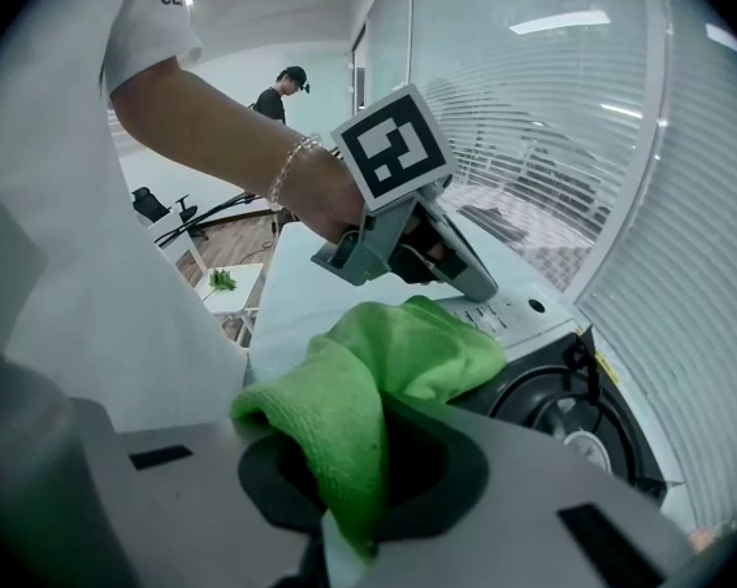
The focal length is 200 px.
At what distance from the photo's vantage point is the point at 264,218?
2.854 metres

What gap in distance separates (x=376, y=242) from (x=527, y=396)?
0.165 m

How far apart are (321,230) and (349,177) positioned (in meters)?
0.056

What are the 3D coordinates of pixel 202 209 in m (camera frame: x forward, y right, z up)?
(2.582, -2.807, 1.442)

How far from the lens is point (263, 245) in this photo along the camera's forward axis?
2.177 m

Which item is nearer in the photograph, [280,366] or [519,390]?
[519,390]

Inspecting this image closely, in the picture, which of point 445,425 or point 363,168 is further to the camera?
point 363,168

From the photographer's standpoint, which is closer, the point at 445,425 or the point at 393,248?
the point at 445,425

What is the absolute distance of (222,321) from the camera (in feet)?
4.162

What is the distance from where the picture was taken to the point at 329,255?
7.64 inches

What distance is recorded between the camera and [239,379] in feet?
0.647

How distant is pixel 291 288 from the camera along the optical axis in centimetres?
32.6

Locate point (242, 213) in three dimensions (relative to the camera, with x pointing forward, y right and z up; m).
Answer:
(2.869, -2.138, 1.378)

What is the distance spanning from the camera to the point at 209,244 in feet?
7.663

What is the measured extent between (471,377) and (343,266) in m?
0.142

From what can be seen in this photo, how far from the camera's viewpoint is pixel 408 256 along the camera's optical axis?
6.75 inches

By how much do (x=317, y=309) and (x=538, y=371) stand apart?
277 mm

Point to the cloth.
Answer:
(377,379)
